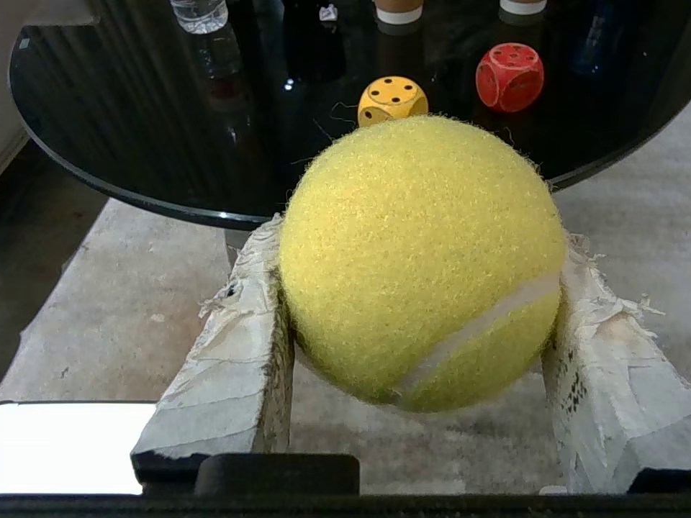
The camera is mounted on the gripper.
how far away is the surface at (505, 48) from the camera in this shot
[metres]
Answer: Around 0.442 m.
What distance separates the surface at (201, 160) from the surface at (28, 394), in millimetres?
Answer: 633 mm
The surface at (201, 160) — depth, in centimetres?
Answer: Depth: 46.2 cm.
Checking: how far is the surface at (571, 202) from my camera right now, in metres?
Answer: It's roughly 0.944 m from the lens.
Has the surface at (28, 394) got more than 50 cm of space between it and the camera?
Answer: Yes
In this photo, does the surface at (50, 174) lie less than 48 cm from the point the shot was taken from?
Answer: No
